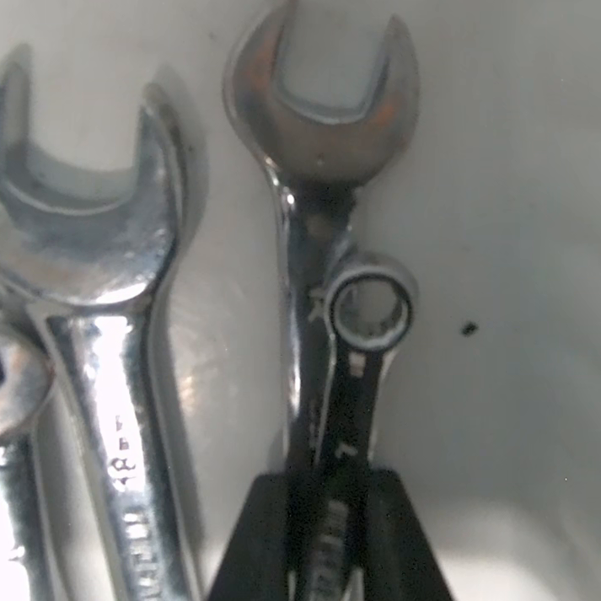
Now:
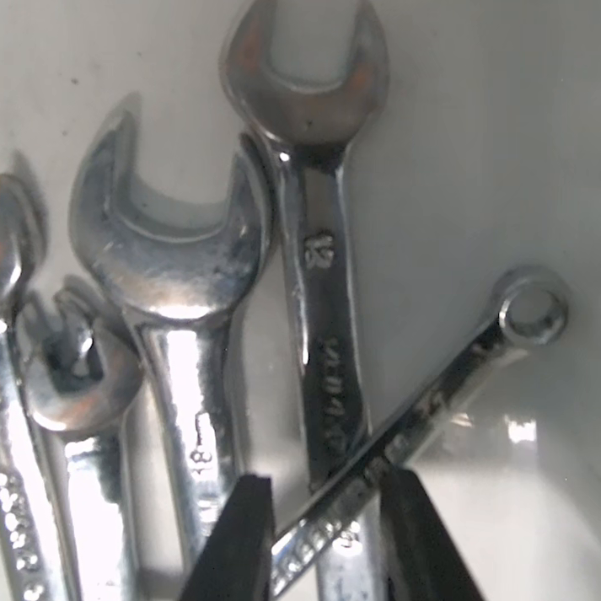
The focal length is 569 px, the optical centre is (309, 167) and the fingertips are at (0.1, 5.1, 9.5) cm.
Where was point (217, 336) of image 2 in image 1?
[137, 322]
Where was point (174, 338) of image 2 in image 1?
[85, 327]
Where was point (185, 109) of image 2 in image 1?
[83, 61]
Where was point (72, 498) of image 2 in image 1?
out of view
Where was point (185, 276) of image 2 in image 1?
[91, 254]
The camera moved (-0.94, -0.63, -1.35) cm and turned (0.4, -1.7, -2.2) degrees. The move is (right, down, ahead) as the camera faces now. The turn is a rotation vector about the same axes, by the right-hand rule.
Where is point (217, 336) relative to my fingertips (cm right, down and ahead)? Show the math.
Same point in image 1: (137, 322)
Lens distortion: small
With the camera's turn undone = (137, 322) rotated by (-0.4, 1.7, 2.2) degrees = (149, 319)
Parallax in x = 149 - 217 = -68 px
Pixels from centre = 149 - 309 = -160 px
Depth = (focal length * move right - pixels from centre * move ahead) / parallax = (569 * (-0.94) - (-160) * (-1.35)) / (-68) = (-534.86 - 216) / (-68) = -750.86 / (-68) = 11.0 cm
Right of the camera ≈ -1.8 cm
Down from the camera ≈ 3.0 cm
Offset = (right, down, depth) - fingertips = (-1.8, 3.0, 11.0) - (0.1, 5.1, 9.5) = (-1.9, -2.1, 1.5) cm
Is that point where the fingertips would close? no
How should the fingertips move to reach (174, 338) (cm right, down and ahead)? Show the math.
Same point in image 1: (85, 327)
Lens distortion: small
With the camera's turn undone = (85, 327) rotated by (-0.4, 1.7, 2.2) degrees = (98, 321)
Parallax in x = 98 - 174 = -76 px
Pixels from centre = 98 - 309 = -211 px
Depth = (focal length * move right - pixels from centre * move ahead) / parallax = (569 * (-0.94) - (-211) * (-1.35)) / (-76) = (-534.86 - 284.85) / (-76) = -819.71 / (-76) = 10.8 cm
Right of the camera ≈ -2.6 cm
Down from the camera ≈ 3.0 cm
Offset = (right, down, depth) - fingertips = (-2.6, 3.0, 10.8) - (0.1, 5.1, 9.5) = (-2.7, -2.1, 1.3) cm
Is that point where the fingertips would close? no
